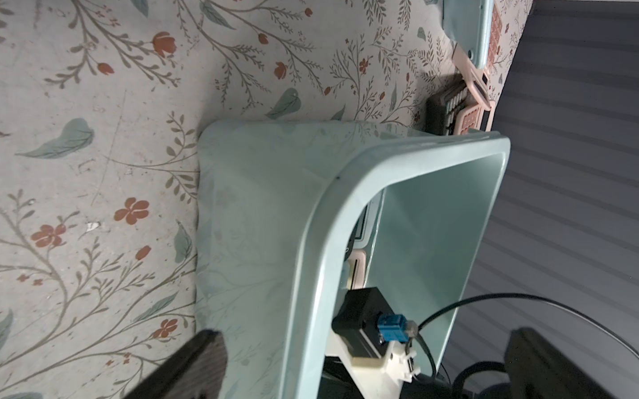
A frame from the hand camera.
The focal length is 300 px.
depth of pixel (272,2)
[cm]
20.1 centimeters.

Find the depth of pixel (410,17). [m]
0.298 meters.

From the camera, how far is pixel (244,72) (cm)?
20.8 centimeters.

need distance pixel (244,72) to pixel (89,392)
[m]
0.220 meters.

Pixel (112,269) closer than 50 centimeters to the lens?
Yep.

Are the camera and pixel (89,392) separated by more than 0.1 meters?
Yep.

